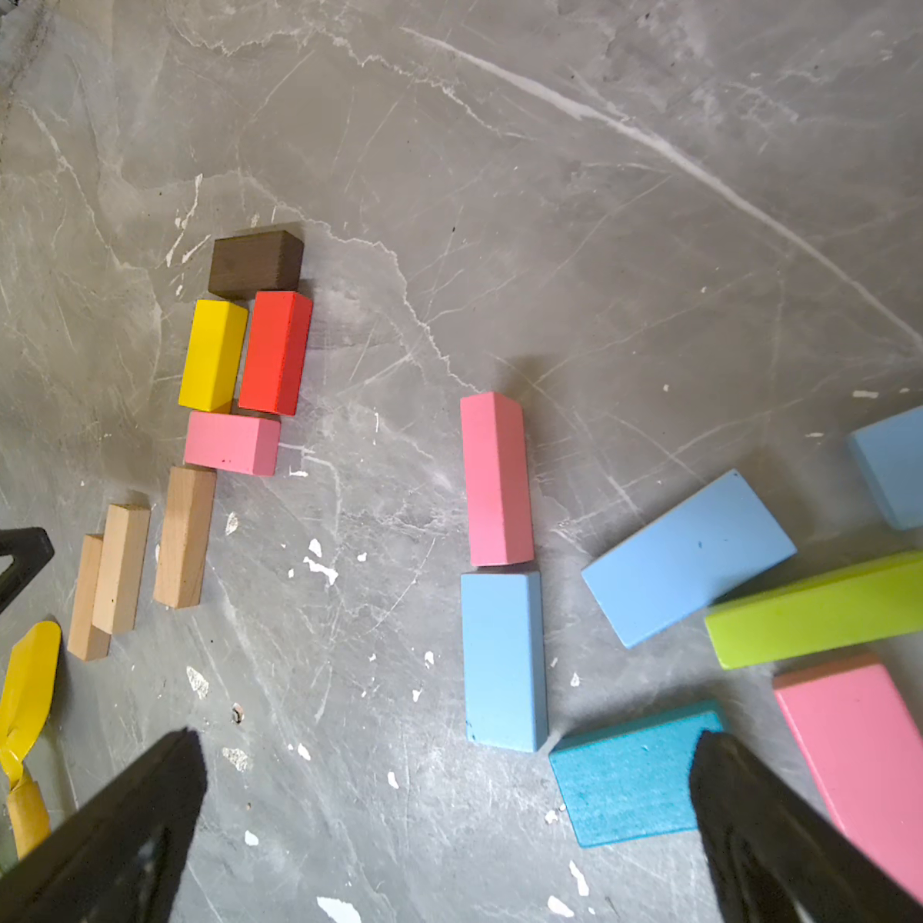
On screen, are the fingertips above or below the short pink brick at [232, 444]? The fingertips appear below the short pink brick at [232, 444] in the camera image.
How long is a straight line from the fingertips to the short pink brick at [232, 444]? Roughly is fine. approx 23 centimetres
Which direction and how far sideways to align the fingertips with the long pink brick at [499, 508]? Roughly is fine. Best guess: 2 centimetres to the right.
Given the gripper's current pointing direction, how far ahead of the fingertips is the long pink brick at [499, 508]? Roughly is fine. Close to 10 centimetres.
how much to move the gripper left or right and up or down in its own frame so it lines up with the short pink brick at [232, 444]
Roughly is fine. Move the gripper 11 centimetres to the left and 3 centimetres down.
